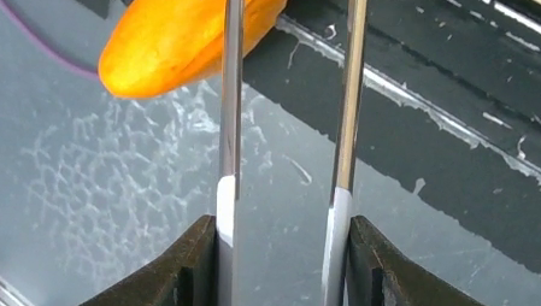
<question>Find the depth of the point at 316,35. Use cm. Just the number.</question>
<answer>29.1</answer>
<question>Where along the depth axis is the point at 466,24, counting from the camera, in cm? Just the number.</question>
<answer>25.2</answer>
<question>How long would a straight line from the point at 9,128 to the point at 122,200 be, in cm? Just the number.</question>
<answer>13.3</answer>
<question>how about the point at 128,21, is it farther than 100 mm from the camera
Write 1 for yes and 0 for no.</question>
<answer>1</answer>
